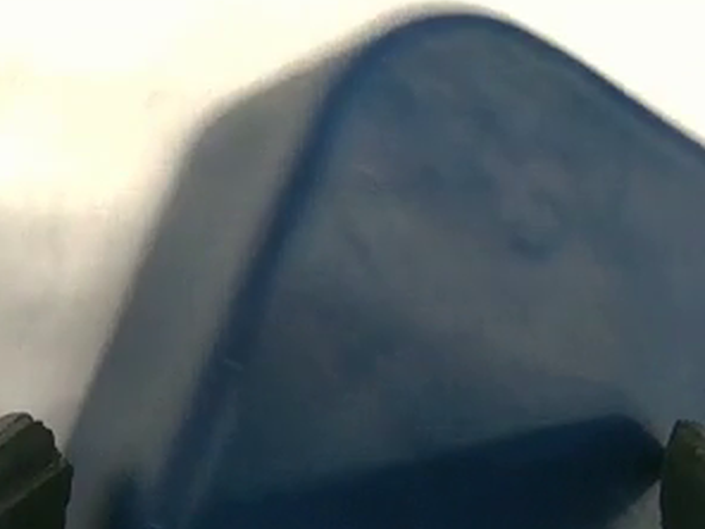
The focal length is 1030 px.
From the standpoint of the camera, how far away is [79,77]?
7.24 inches

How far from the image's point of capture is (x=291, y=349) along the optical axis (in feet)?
0.434

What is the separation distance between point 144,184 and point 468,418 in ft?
0.259

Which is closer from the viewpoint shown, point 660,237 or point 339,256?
point 339,256

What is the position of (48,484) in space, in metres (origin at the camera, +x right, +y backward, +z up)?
(-0.040, -0.137, -0.029)

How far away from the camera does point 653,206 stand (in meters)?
0.156

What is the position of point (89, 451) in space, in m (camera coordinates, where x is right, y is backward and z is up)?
(-0.040, -0.159, -0.029)

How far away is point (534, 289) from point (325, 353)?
0.108ft

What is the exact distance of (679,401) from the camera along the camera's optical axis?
0.155 meters

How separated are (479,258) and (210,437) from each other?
4.4 cm

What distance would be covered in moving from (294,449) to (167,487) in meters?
0.016

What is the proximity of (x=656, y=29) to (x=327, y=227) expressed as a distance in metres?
0.127

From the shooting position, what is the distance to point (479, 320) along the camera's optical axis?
0.468 feet

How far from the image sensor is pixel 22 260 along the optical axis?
0.179 meters

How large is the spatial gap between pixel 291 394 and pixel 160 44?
3.33 inches

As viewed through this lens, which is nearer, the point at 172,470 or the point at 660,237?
the point at 172,470

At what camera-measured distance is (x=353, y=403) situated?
13.5 centimetres

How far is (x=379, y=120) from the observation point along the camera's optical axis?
0.456 feet

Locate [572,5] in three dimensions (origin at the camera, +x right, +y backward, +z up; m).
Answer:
(0.047, -0.222, 0.055)

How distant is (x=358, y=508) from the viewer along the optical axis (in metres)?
0.135
